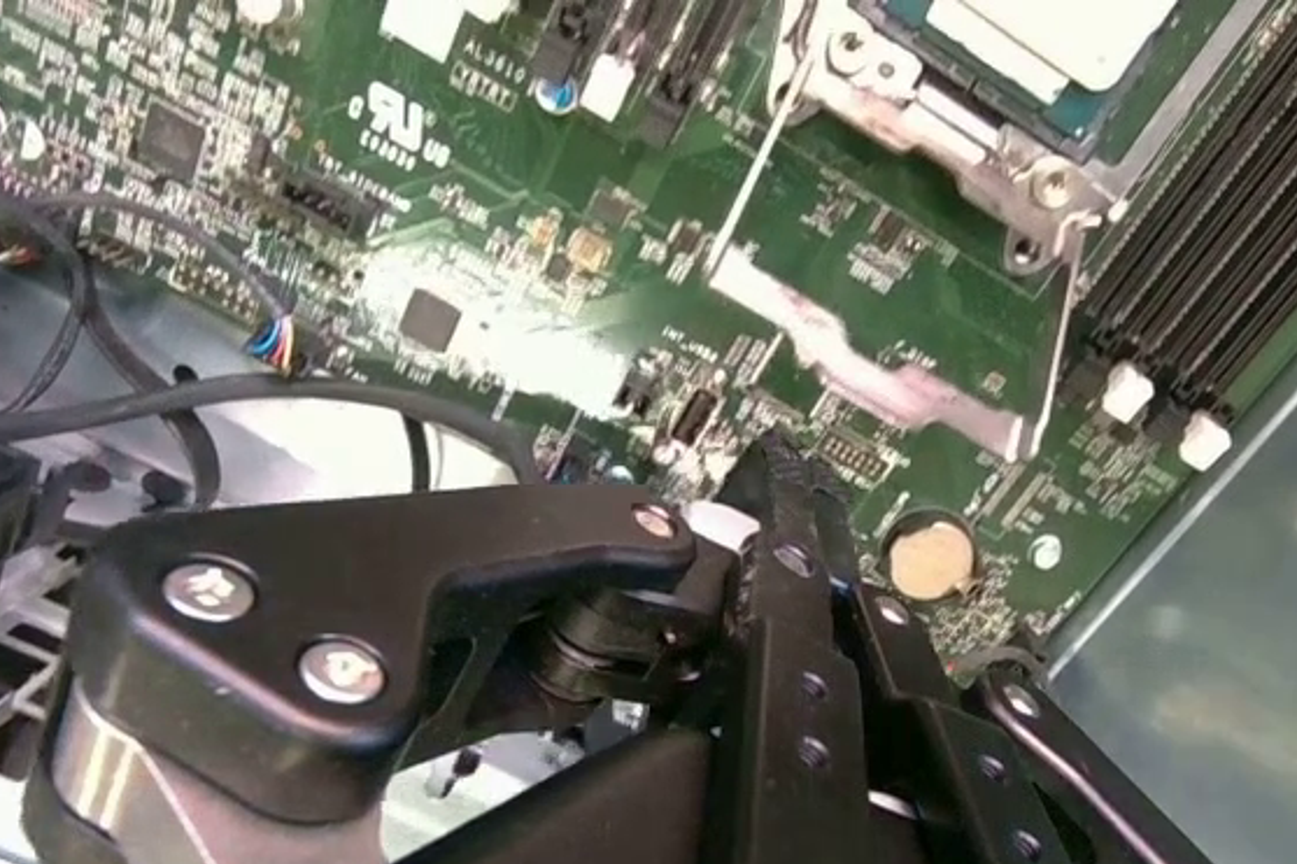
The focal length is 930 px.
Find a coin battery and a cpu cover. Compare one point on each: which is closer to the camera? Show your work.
Coin battery: at (930, 560), depth ≈ 21.2 cm
Cpu cover: at (925, 124), depth ≈ 17.1 cm
Comparison: 17.1 < 21.2
Answer: cpu cover
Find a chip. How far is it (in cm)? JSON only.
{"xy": [1055, 36], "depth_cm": 16.1}
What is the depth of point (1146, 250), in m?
0.182
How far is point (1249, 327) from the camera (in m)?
0.187
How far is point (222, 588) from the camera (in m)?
0.070
